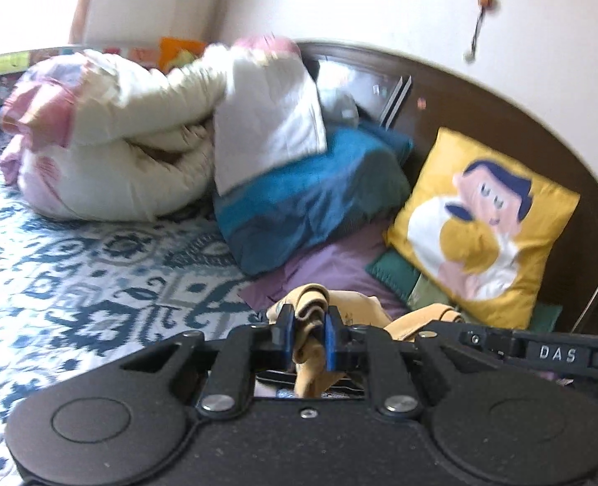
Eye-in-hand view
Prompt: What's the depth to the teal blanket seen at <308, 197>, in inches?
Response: 24.3 inches.

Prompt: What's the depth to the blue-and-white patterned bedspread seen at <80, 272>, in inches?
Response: 19.8 inches.

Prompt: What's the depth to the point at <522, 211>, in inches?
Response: 19.8 inches.

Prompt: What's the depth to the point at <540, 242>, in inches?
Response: 18.8 inches.

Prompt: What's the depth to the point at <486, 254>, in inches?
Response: 20.1 inches.

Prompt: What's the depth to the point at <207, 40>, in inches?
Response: 50.1 inches.

